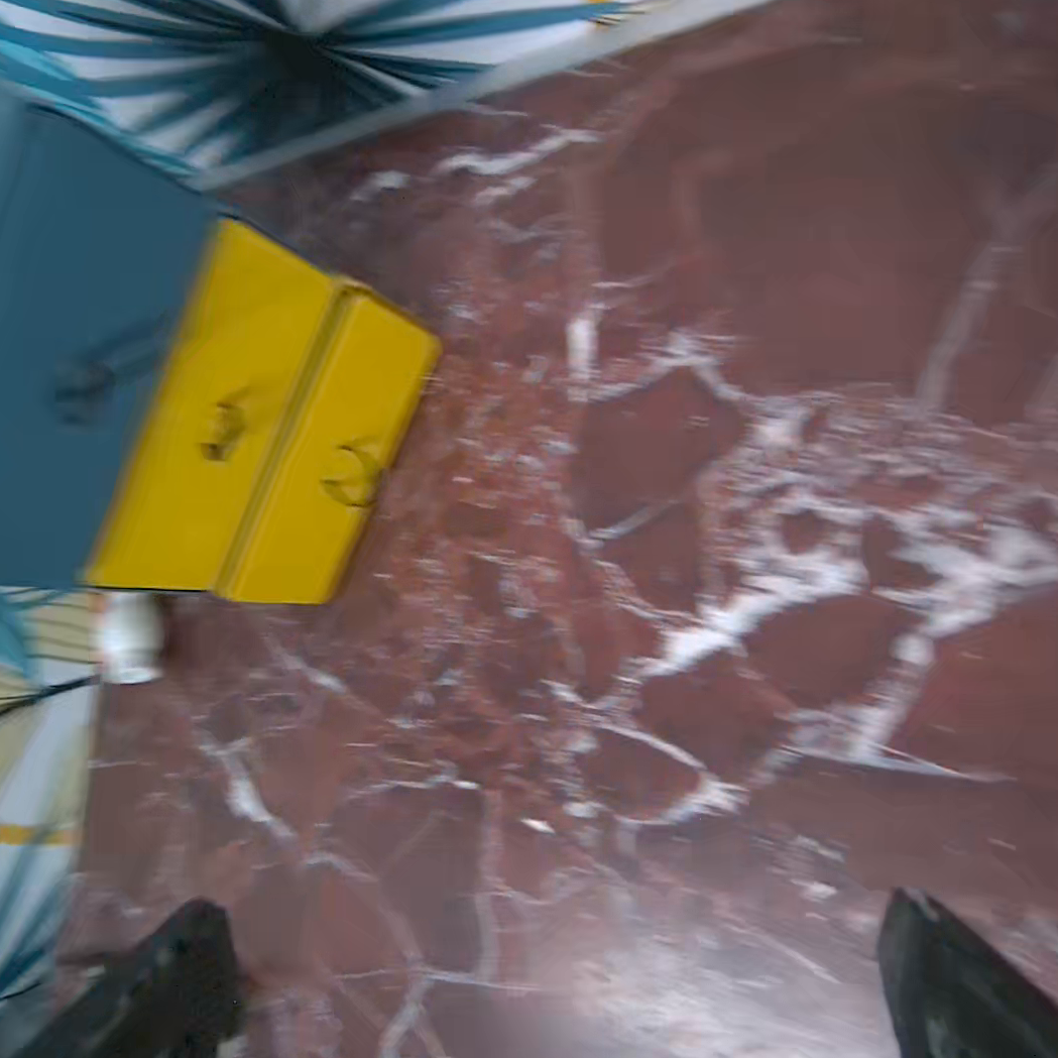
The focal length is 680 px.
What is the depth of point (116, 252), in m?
0.275
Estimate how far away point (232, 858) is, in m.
0.484
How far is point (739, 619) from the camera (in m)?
0.319
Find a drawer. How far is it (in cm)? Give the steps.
Position in the image: (353, 415)
Opposite edges: (271, 601), (393, 311)
Apparent span = sqrt((393 - 271)^2 + (601 - 311)^2) = 315 px
True span: about 17.9 cm
Distance from the camera = focal length * true span / apparent span = 680 * 17.9 / 315 = 38.6 cm
